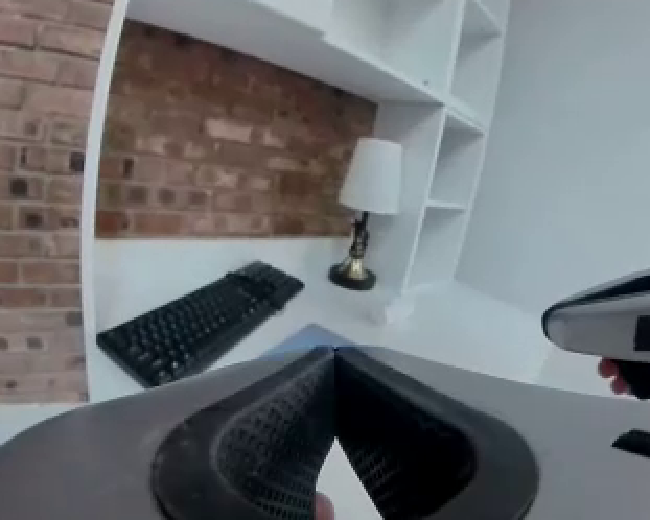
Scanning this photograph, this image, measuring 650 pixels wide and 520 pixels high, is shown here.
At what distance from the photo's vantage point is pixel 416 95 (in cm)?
66.5

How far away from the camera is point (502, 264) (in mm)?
1047

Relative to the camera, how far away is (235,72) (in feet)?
2.08

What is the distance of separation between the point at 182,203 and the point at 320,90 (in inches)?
18.91

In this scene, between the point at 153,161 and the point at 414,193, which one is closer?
the point at 153,161

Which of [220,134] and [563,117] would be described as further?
[563,117]

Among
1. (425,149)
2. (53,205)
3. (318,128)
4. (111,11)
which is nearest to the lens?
(111,11)

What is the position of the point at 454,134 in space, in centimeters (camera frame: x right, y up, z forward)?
(42.5, 39.4, 92.4)

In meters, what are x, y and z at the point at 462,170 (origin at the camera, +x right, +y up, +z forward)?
(0.442, 0.274, 0.929)

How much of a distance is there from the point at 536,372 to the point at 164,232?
86.3 centimetres

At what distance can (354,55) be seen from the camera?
1.546ft

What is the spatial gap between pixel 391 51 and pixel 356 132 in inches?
10.72

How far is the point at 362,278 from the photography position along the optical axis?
84.0cm

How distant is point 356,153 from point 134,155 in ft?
1.67

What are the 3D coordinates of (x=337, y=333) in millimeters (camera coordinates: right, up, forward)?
(24, -139, 608)

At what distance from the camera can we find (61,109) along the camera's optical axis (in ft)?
1.50

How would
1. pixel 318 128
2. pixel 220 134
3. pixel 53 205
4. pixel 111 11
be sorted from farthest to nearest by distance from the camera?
1. pixel 318 128
2. pixel 220 134
3. pixel 53 205
4. pixel 111 11

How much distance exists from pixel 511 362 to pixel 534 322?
0.29m

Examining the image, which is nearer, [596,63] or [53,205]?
[53,205]

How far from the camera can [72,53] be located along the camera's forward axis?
16.58 inches

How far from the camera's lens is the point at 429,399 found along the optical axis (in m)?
0.08

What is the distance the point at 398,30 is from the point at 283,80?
36.7cm

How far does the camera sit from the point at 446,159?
37.65 inches
